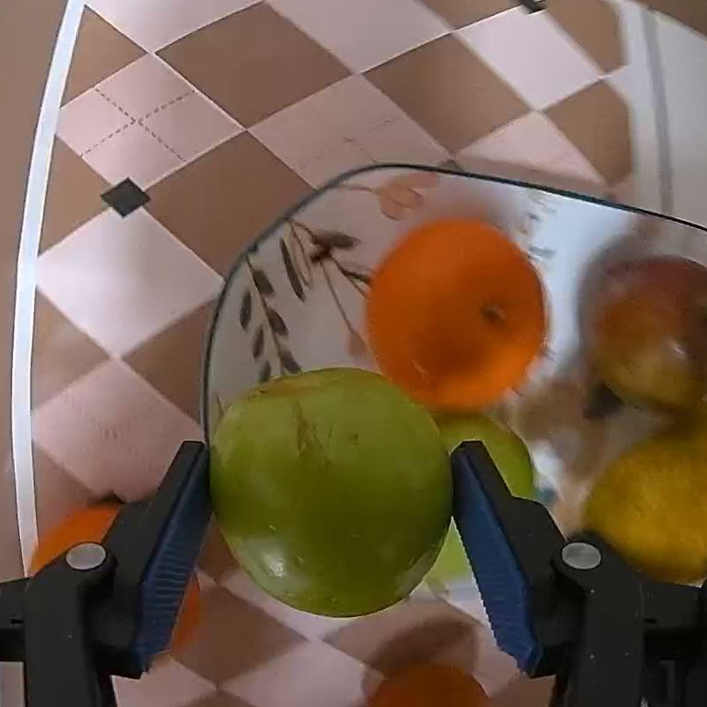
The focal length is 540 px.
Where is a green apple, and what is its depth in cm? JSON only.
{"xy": [329, 490], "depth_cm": 9.5}
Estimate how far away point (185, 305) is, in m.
0.193
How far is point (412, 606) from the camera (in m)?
0.211
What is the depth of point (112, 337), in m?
0.188
